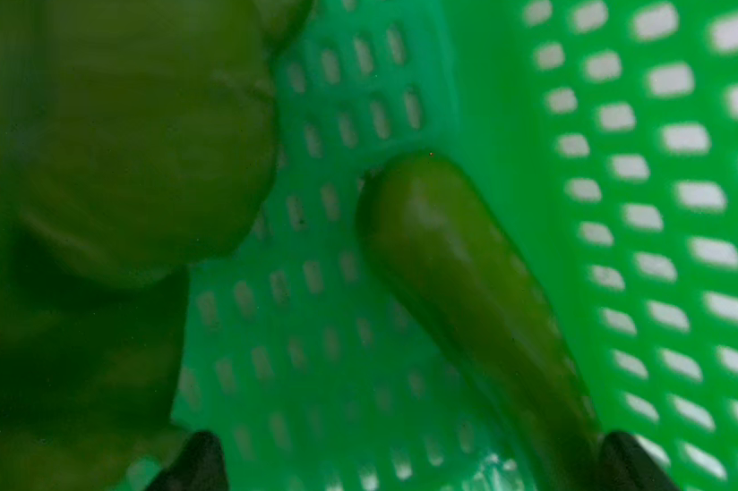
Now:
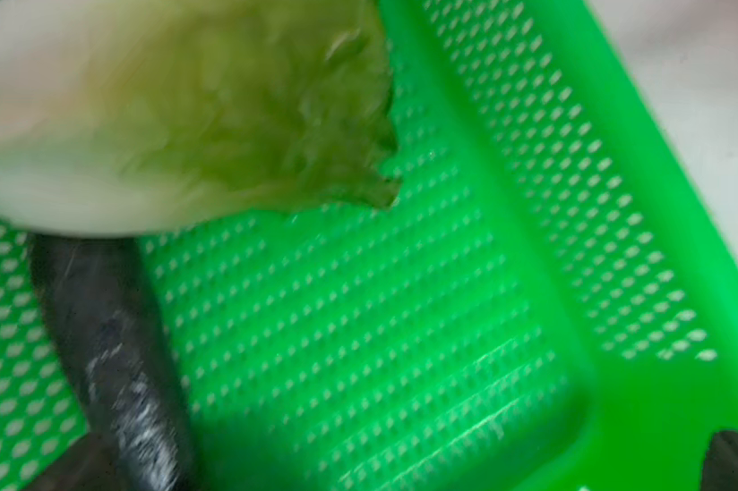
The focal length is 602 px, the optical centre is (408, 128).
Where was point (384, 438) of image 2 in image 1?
out of view
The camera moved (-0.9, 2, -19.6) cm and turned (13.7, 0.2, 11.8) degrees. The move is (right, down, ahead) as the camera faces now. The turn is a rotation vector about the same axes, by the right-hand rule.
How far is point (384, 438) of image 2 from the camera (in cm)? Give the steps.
Same point in image 1: out of view, so can't triangulate
Depth ≈ 27.3 cm
